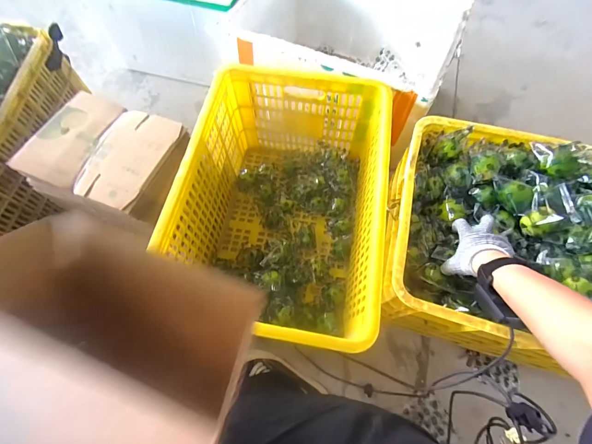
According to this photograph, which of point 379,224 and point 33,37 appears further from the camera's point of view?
point 33,37

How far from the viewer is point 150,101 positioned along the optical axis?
1079 millimetres

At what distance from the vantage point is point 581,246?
497 mm

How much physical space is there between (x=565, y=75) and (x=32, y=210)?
1.739 metres

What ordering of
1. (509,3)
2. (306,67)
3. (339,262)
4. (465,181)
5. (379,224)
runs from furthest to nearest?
(509,3) > (339,262) > (306,67) > (465,181) > (379,224)

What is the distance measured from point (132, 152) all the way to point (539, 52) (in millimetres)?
1409

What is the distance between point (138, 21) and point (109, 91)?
0.972 ft

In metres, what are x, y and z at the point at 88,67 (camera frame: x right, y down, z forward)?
(-0.814, -0.606, 1.153)

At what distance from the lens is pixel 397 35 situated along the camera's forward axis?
100.9 cm

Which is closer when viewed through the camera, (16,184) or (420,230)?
(420,230)

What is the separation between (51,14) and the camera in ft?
4.219

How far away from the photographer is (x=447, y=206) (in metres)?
0.594

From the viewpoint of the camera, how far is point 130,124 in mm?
624

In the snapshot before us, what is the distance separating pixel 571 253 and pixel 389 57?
826mm

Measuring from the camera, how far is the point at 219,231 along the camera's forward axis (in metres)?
0.831

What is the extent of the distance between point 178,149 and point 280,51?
0.367m

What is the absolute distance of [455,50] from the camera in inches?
28.60

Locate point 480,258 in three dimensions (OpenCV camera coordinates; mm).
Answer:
(302, 59, 482)

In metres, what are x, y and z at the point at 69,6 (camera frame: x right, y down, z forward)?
(-0.980, -0.934, 1.276)

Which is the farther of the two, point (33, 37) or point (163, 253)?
point (33, 37)

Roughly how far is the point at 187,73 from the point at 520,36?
127.1 cm

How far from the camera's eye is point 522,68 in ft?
3.614

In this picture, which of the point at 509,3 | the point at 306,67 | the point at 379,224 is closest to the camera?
the point at 379,224
